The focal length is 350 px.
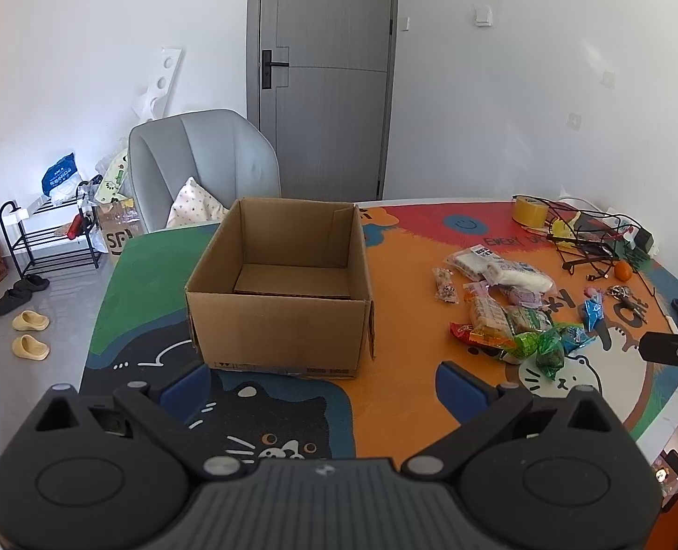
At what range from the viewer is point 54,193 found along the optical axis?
1381mm

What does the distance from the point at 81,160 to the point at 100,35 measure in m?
0.731

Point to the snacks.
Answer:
[511, 315]

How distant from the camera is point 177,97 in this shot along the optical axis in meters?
1.527

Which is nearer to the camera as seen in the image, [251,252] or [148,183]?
[251,252]

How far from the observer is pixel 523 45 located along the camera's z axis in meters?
0.905

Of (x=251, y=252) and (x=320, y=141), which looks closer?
(x=251, y=252)

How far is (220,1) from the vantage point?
4.293 ft

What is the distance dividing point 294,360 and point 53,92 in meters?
2.075

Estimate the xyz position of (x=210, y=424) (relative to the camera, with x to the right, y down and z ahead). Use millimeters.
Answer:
(-110, 129, 265)

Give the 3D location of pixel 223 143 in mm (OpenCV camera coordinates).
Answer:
(-336, -389, 929)

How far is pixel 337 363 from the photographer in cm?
29.5

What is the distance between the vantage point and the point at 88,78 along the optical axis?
126.5 centimetres

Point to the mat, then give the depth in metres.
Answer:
(399, 296), 0.435 metres

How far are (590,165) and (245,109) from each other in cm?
165.3

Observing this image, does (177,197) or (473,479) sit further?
(177,197)

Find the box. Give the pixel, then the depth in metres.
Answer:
(282,324), 0.270 metres

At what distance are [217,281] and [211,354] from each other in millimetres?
86

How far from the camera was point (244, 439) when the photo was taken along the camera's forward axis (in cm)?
25.6

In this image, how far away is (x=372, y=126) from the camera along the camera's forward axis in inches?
78.56
